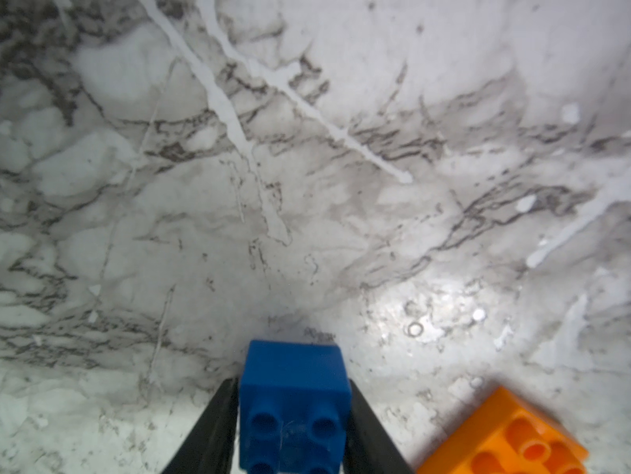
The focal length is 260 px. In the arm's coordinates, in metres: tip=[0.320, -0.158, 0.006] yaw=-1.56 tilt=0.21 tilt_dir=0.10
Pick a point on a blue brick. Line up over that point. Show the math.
Blue brick: at (295, 410)
Spot straight below the gripper: (282, 391)
Gap right in the picture ≈ 0.004 m
Gap up in the picture ≈ 0.014 m (as if seen from straight overhead; perspective puts the point's pixel below the landing spot)
Picture right, in the arm's axes = (cos(yaw), sin(yaw)) = (cos(-1.56), sin(-1.56)) = (0.011, -1.000)
Picture up, in the arm's axes = (-sin(yaw), cos(yaw)) = (1.000, 0.011)
Move = gap right · picture right + gap up · picture up = 0.004 · (0.011, -1.000) + 0.014 · (1.000, 0.011) = (0.014, -0.004) m
Target = tip + move = (0.320, -0.158) + (0.014, -0.004) = (0.334, -0.162) m
Length of the move = √(0.014² + (-0.004)²) = 0.015 m
Already lined up (within 0.02 m)? 0.015 < 0.02, so yes
